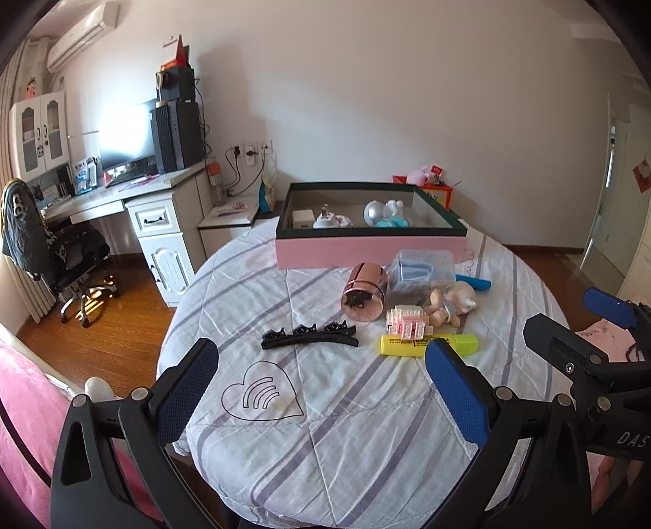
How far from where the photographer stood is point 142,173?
113.3cm

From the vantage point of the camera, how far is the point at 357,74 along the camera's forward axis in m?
1.112

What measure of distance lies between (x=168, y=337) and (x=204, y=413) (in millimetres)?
113

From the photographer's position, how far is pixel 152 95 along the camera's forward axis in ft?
3.471

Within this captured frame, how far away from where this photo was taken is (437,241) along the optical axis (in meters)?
0.332

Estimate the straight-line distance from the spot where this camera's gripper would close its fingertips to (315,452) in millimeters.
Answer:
100

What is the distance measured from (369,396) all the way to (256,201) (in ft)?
4.414

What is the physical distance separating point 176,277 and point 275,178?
0.818m

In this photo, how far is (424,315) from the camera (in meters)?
0.233

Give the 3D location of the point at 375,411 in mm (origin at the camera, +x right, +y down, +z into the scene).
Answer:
(45, 114, 173)

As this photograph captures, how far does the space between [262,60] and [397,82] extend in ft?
2.618

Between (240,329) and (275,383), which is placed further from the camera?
(240,329)

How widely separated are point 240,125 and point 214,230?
0.651 m

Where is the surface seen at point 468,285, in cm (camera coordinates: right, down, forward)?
(17.4, 2.1, 25.6)

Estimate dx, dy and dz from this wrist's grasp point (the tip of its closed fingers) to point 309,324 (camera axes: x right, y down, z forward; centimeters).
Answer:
(-1.1, 2.4, 12.8)

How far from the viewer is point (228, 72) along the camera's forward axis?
3.475ft

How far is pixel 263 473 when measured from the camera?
0.427 ft

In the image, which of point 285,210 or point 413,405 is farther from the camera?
point 285,210

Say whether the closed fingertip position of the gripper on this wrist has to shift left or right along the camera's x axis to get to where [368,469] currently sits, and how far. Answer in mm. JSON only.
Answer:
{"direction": "right", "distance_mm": 35}

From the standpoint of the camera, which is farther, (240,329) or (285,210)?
(285,210)

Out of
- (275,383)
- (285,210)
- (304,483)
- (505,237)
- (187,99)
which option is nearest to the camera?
(304,483)

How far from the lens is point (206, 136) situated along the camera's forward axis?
126.4 centimetres

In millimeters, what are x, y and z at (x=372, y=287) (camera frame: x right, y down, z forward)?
(53, 20, 251)

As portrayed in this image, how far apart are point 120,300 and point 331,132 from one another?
5.836 feet

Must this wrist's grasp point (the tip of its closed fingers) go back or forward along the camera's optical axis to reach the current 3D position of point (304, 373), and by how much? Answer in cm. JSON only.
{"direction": "forward", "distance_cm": 7.6}

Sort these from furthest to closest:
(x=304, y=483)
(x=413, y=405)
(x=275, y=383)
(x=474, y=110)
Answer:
(x=474, y=110), (x=275, y=383), (x=413, y=405), (x=304, y=483)

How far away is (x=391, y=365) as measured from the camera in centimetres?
21.1
